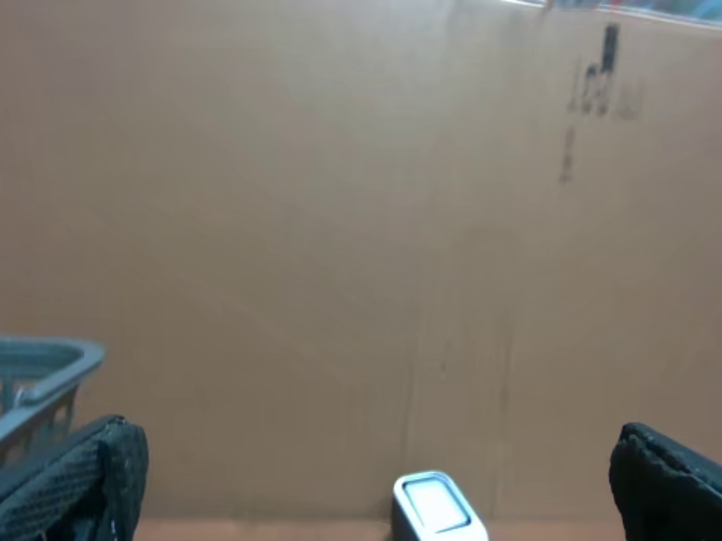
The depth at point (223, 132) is 647 millimetres.
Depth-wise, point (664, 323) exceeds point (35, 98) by 103 millimetres.
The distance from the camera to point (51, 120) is 630 millimetres.
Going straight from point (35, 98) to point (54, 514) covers 709 millimetres.
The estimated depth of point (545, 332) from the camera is 712 millimetres.
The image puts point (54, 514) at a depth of 74 millimetres.
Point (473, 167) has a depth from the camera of 681 millimetres.
